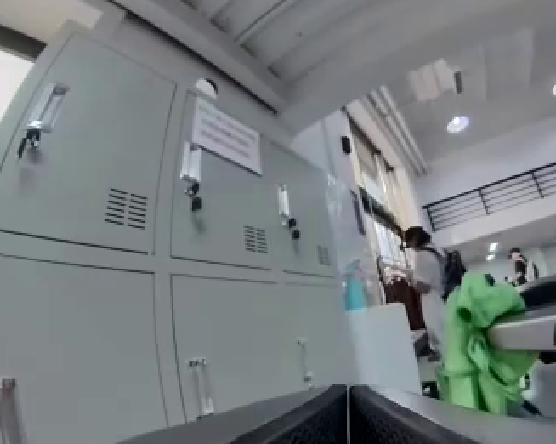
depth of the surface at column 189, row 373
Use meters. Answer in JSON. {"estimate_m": 0.39}
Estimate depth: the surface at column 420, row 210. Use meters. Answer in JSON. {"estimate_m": 5.56}
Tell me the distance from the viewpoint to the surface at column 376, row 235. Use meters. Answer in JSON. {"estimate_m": 3.31}
